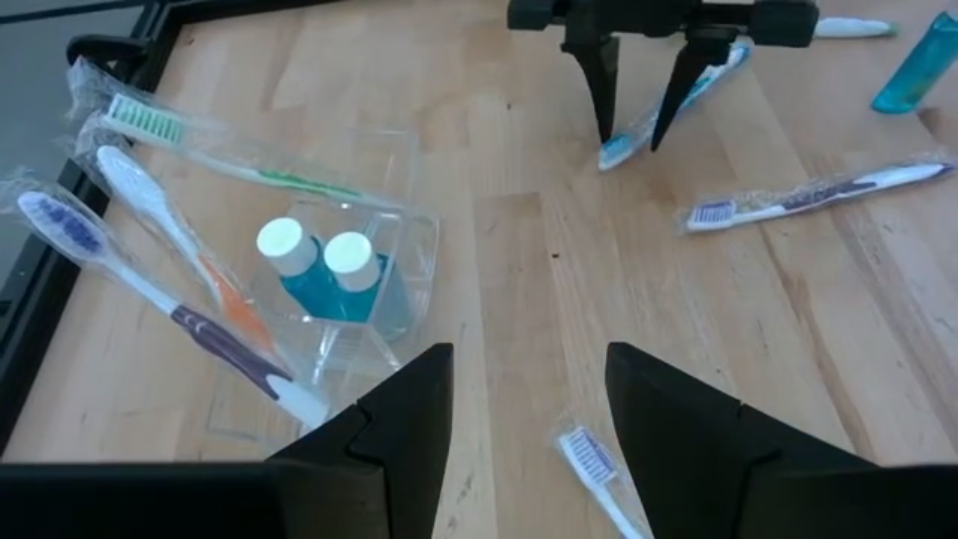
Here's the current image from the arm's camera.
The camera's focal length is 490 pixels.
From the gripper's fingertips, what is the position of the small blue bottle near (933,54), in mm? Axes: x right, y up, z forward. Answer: [284, 163, 205]
